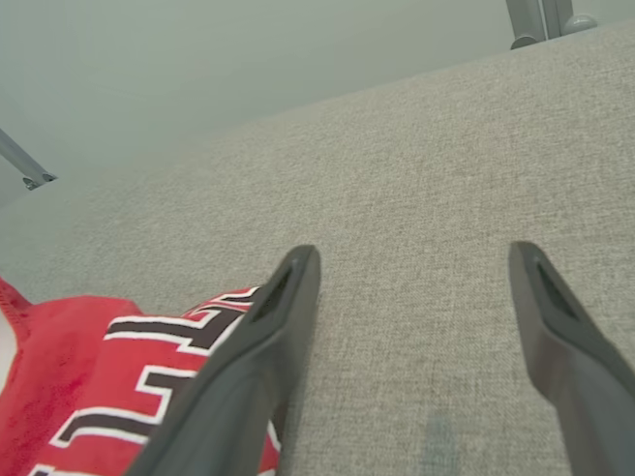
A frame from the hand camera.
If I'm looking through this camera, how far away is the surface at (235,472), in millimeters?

About 70mm

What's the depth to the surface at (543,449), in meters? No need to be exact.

About 0.13m

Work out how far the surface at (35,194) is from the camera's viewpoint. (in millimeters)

About 564mm

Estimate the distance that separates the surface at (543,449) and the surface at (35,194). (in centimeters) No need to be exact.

About 58cm

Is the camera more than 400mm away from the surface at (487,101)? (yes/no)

No

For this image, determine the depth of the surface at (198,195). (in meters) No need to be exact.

About 0.34m

